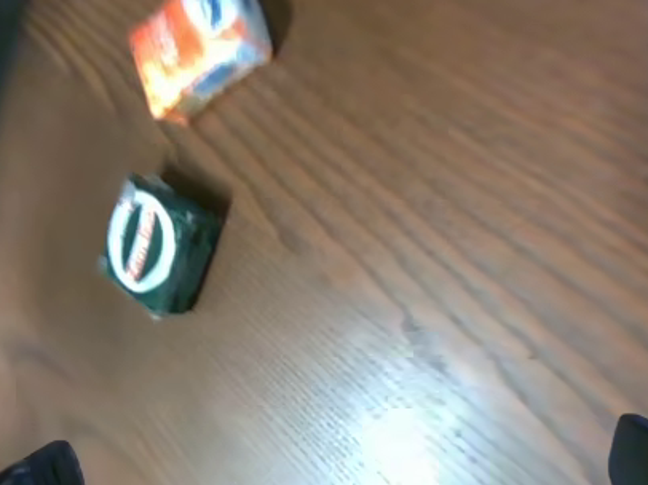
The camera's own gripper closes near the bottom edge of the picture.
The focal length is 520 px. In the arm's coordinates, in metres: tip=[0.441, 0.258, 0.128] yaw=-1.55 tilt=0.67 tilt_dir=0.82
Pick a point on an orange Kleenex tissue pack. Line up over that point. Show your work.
Orange Kleenex tissue pack: pixel (200, 45)
Where the gripper would land: (498, 376)
Error right in the image ≈ -0.136 m
Error up in the image ≈ 0.157 m
Image right, in the arm's axes = (cos(yaw), sin(yaw)) = (cos(-1.55), sin(-1.55)) = (0.021, -1.000)
Image up, in the arm's axes = (-sin(yaw), cos(yaw)) = (1.000, 0.021)
Move = error right × image right + error up × image up = -0.136 × (0.021, -1.000) + 0.157 × (1.000, 0.021) = (0.154, 0.139) m
Goal = tip + move = (0.441, 0.258) + (0.154, 0.139) = (0.595, 0.397) m
Distance to move = √(0.154² + 0.139²) = 0.207 m
Already lined up (within 0.02 m)? 0.207 ≥ 0.02, so no
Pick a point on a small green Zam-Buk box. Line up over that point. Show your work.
Small green Zam-Buk box: pixel (165, 232)
Where the gripper would land: (498, 376)
Error right in the image ≈ -0.170 m
Error up in the image ≈ 0.068 m
Image right, in the arm's axes = (cos(yaw), sin(yaw)) = (cos(-1.55), sin(-1.55)) = (0.021, -1.000)
Image up, in the arm's axes = (-sin(yaw), cos(yaw)) = (1.000, 0.021)
Move = error right × image right + error up × image up = -0.170 × (0.021, -1.000) + 0.068 × (1.000, 0.021) = (0.064, 0.171) m
Goal = tip + move = (0.441, 0.258) + (0.064, 0.171) = (0.505, 0.429) m
Distance to move = √(0.064² + 0.171²) = 0.183 m
Already lined up (within 0.02 m)? 0.183 ≥ 0.02, so no
